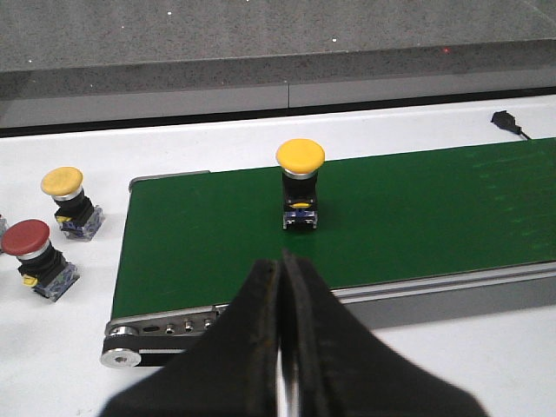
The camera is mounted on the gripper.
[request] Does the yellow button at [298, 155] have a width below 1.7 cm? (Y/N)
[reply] N.
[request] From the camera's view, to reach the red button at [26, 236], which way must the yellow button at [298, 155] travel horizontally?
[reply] left
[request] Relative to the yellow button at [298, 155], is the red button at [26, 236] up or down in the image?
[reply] down
